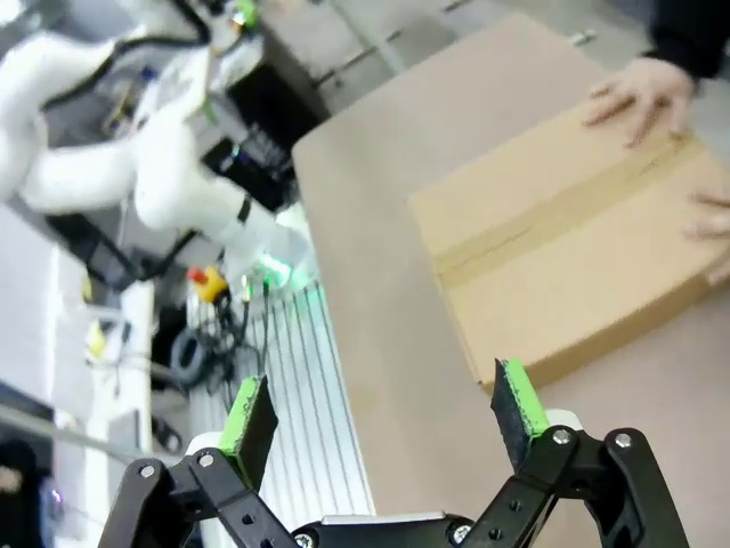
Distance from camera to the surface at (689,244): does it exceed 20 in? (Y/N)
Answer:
N
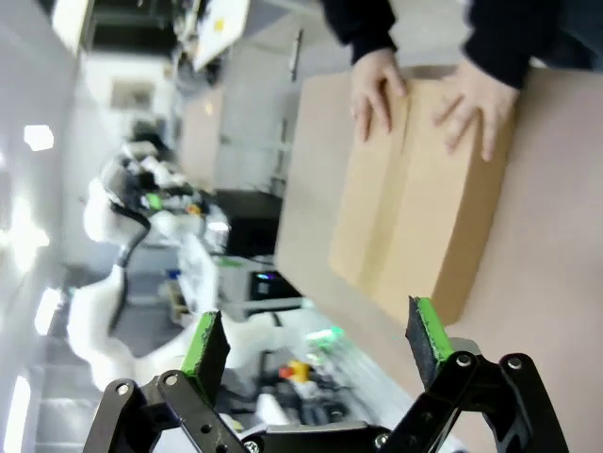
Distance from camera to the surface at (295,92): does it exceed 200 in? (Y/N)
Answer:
N
